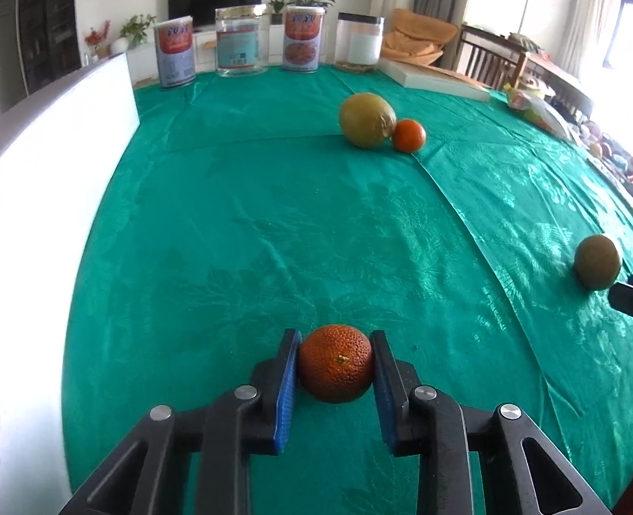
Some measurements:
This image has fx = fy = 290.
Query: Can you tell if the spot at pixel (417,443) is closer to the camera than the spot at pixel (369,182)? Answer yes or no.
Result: Yes
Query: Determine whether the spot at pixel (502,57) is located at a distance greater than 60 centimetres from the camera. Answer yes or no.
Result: Yes
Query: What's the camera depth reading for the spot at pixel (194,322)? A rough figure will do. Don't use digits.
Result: Thirteen centimetres
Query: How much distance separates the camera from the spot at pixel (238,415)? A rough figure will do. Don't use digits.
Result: Seven centimetres
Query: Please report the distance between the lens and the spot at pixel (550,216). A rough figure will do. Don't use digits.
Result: Twenty-two centimetres
